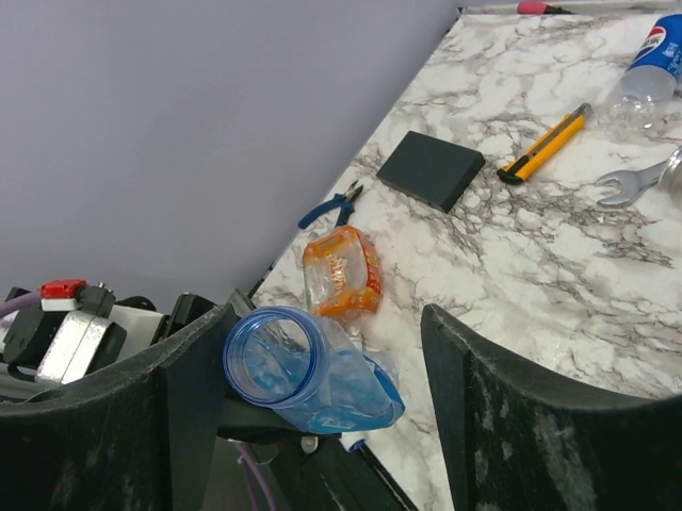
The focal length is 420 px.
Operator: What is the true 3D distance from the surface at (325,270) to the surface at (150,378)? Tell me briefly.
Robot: I'd say 0.581 meters.
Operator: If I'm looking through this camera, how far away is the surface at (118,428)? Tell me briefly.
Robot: 0.071 meters or so.
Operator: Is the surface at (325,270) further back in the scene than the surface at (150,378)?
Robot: Yes
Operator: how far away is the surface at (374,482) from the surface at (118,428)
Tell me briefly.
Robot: About 0.516 meters, straight-line.
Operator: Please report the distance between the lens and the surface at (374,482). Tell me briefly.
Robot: Depth: 0.516 meters.
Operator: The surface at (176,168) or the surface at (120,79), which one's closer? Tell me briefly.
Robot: I'd say the surface at (120,79).
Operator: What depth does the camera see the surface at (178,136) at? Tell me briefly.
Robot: Estimated at 0.672 meters.
